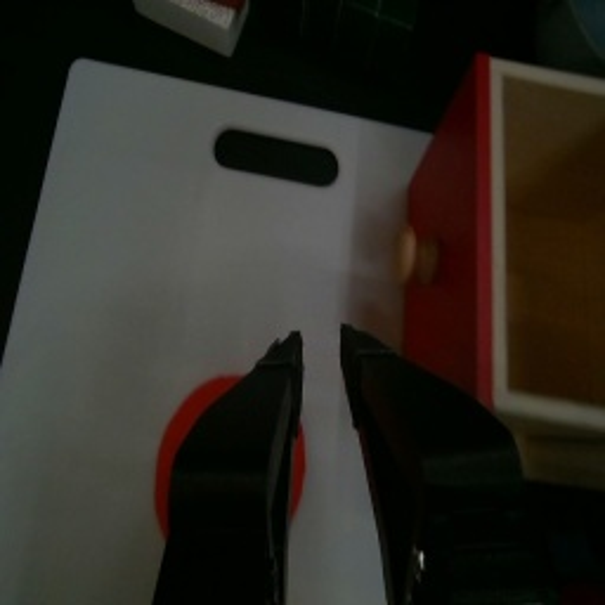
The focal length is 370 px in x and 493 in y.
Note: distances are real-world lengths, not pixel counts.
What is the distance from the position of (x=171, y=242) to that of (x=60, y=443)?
0.102m

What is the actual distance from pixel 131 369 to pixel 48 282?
0.064 metres

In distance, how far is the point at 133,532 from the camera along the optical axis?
0.192 meters

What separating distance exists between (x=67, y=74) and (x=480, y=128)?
0.255 metres

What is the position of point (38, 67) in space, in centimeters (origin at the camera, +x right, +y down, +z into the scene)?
(-17.3, -11.7, 24.3)

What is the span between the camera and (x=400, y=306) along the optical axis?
0.229 m

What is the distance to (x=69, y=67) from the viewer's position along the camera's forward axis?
245 millimetres

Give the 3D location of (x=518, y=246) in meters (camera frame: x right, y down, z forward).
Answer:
(0.141, -0.027, 0.237)

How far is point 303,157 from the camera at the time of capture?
245 mm

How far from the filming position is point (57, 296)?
213 mm

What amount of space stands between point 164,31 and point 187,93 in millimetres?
43

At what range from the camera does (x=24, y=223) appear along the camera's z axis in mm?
221

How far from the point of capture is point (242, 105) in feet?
0.813

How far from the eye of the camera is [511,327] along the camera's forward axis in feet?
0.743

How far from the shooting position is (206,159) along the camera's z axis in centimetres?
23.8

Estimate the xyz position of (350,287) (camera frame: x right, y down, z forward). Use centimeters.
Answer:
(3.1, -0.7, 22.9)

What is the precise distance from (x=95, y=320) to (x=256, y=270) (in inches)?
3.74

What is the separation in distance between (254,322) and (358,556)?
113 millimetres
